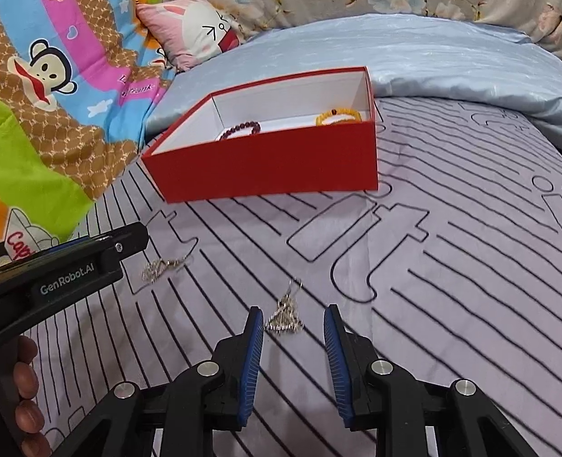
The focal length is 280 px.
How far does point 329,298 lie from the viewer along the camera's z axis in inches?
6.89

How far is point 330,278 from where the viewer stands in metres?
0.18

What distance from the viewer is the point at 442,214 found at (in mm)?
194

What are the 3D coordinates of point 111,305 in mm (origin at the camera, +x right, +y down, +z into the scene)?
(-159, 68, 220)

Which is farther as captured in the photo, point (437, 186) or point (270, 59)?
point (270, 59)

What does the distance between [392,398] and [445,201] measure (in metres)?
0.19

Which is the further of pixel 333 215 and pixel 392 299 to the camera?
pixel 333 215

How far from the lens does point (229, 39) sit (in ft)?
3.09

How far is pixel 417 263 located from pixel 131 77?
843 millimetres

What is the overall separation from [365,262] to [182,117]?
287 millimetres

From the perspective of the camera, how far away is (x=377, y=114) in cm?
33.3

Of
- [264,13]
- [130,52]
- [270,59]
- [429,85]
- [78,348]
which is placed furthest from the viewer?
[264,13]

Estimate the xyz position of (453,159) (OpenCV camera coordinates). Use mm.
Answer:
(170, -71, 236)

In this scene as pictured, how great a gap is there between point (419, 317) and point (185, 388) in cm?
13.7

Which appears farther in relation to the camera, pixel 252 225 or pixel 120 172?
pixel 120 172

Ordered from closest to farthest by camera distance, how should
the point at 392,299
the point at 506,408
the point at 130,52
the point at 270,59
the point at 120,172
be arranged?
the point at 506,408, the point at 392,299, the point at 120,172, the point at 270,59, the point at 130,52

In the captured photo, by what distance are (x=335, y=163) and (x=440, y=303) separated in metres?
0.13

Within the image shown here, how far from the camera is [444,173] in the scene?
225mm

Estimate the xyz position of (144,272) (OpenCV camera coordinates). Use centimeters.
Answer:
(-12.8, 3.9, 23.8)

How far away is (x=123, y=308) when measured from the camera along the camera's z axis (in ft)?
0.70

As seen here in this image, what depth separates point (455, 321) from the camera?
137mm

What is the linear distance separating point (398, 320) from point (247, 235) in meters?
0.14

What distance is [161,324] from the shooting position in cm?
19.2
